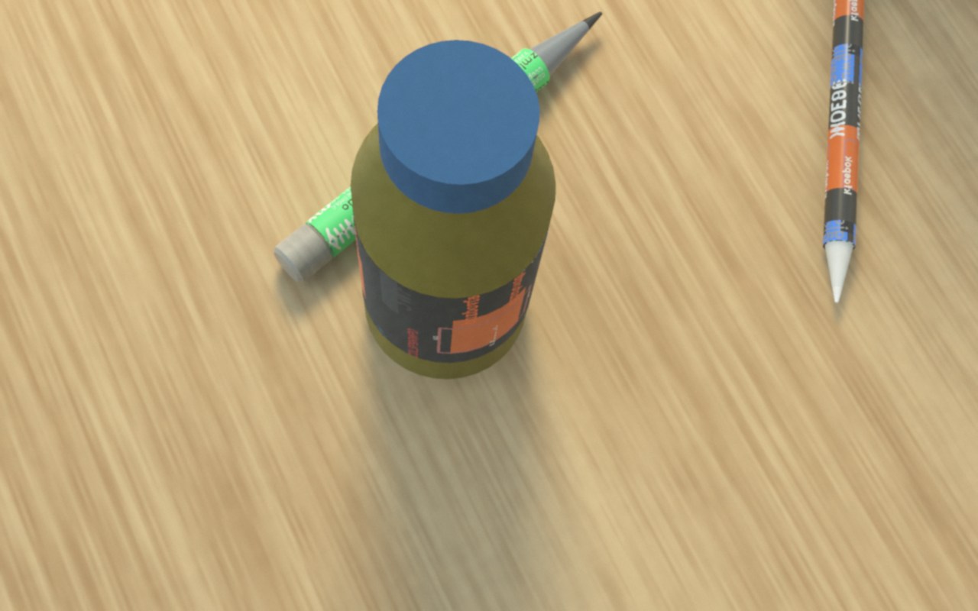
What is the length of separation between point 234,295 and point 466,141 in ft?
0.39

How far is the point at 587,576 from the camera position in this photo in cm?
30.0

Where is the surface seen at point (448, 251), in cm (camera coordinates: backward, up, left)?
(-24.0, 1.1, 0.8)

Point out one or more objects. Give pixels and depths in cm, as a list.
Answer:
- bottle (451, 208): 22.9 cm

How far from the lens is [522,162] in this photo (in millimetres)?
223

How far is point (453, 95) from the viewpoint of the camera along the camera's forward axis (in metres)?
0.22

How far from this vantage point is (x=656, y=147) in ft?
1.12

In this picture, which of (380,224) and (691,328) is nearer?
(380,224)

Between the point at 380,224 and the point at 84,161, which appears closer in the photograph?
the point at 380,224

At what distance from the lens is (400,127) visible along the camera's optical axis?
0.22 m

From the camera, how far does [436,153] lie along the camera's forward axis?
0.22 meters

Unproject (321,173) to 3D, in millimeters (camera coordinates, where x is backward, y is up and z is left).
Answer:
(-332, 36, 46)

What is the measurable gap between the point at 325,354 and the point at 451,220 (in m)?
0.09

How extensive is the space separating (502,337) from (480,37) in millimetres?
100

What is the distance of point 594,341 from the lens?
32.1 cm

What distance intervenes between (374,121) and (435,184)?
124mm

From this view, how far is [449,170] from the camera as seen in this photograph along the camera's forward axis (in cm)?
21.9

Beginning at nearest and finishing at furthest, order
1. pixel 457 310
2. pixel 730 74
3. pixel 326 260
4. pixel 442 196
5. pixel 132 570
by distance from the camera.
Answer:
pixel 442 196, pixel 457 310, pixel 132 570, pixel 326 260, pixel 730 74
